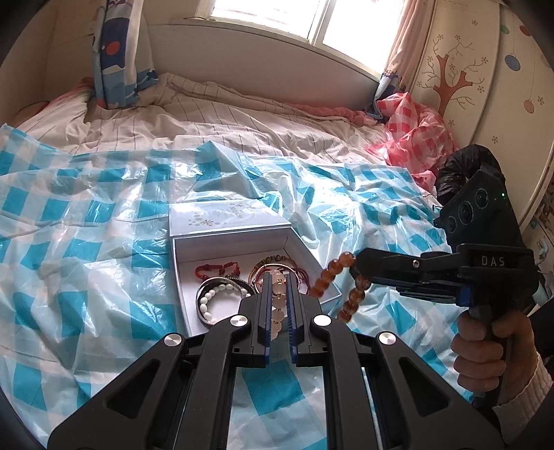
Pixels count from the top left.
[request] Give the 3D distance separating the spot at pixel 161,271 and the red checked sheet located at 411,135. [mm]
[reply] 1181mm
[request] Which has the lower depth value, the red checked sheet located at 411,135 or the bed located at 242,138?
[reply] The bed
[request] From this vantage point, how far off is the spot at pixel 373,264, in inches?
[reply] 5.1in
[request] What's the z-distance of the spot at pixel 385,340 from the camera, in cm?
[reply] 6.5cm
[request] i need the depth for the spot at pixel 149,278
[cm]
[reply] 23.5cm
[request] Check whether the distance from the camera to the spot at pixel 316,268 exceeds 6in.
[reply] Yes
